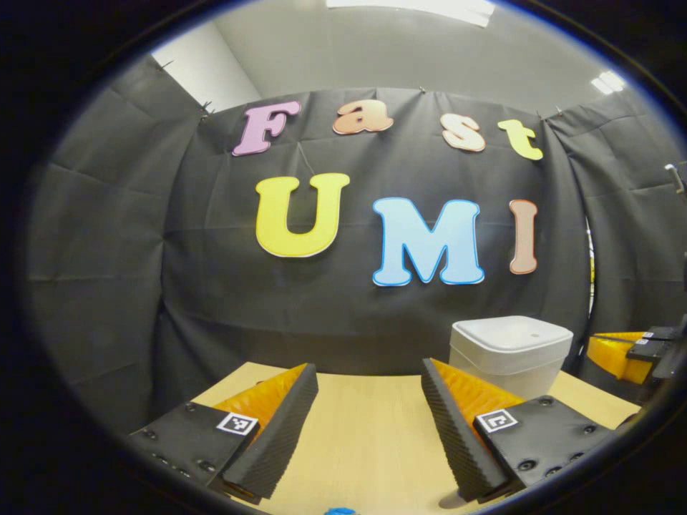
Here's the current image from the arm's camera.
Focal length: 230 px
Of the bin @ (509,355) and the spot at pixel (447,101), the one sitting further away is the spot at pixel (447,101).
The distance from the camera to the spot at pixel (398,154) is 30.9 inches.
Between the spot at pixel (407,418) and the spot at pixel (535,189), the more distant from the lens is the spot at pixel (535,189).
The range from the camera to the spot at pixel (398,157) is 30.9 inches.
Relative to the camera, the spot at pixel (240,290) sits at a depth of 31.1 inches.
The Euclidean distance from the spot at pixel (398,157) to the bin @ (509,355) measures 32.0 inches.
Relative to the camera, the spot at pixel (316,241) sits at a depth of 30.9 inches.
The estimated distance from the spot at pixel (535,189) to the spot at pixel (447,101) is 25.4 inches.
